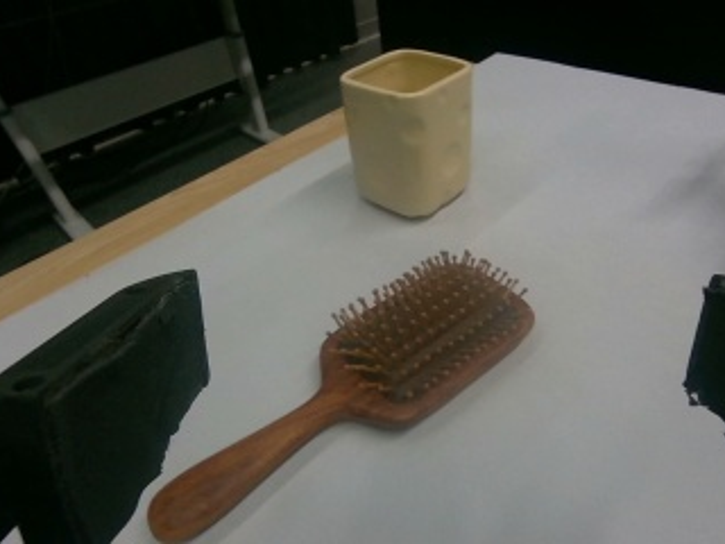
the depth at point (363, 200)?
0.451 m

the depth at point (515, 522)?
0.228 m

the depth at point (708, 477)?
0.229 m

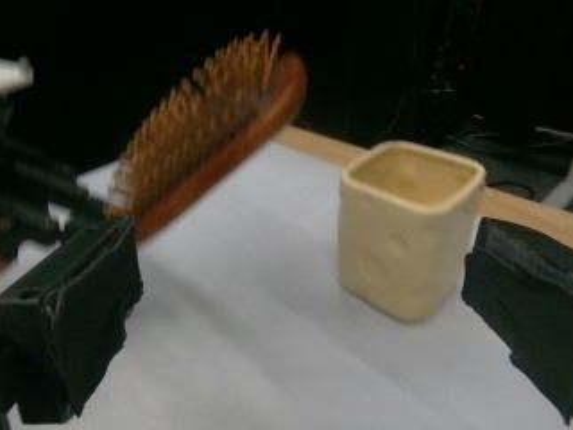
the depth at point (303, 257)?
0.382 m

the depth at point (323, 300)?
0.336 m

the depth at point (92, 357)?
0.070 m

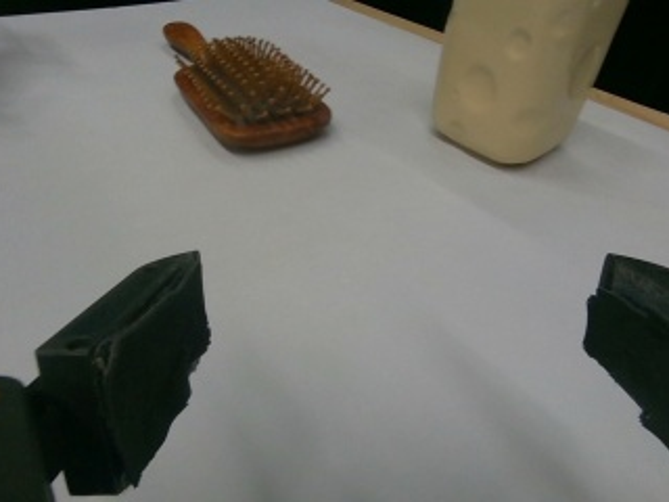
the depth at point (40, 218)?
0.241 m

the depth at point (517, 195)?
0.279 m

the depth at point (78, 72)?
0.384 m

